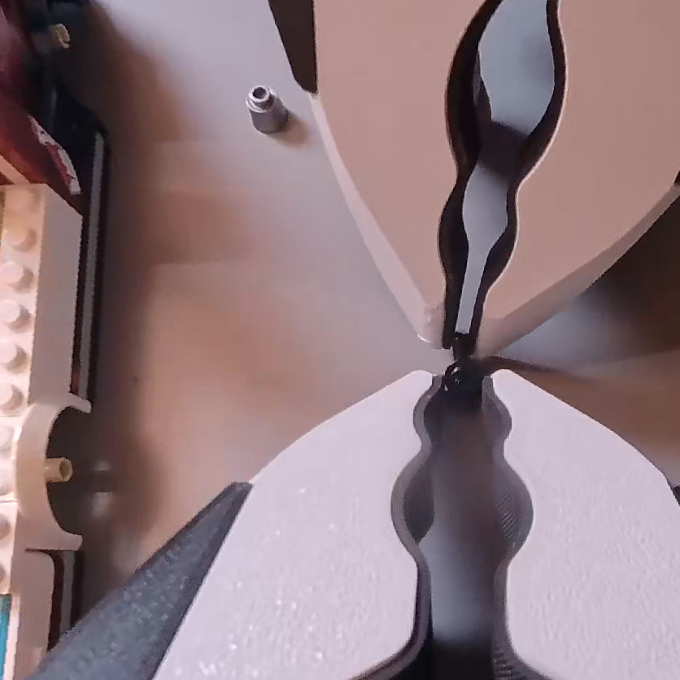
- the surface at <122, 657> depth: 7 cm.
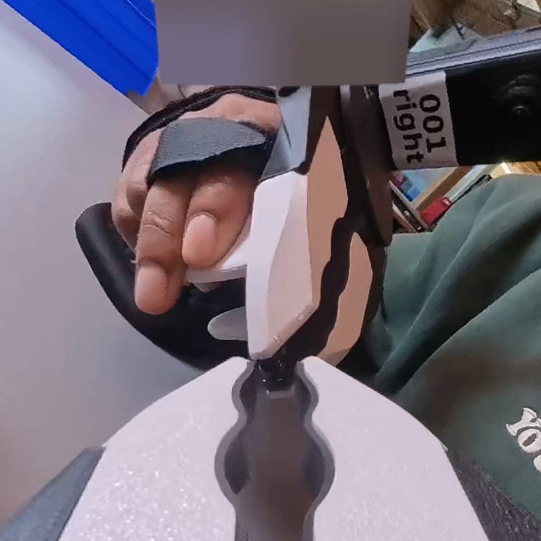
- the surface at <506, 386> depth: 25 cm.
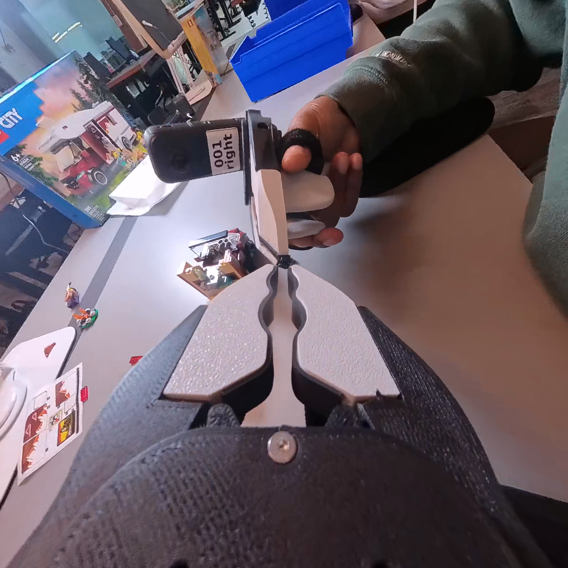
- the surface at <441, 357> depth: 17 cm.
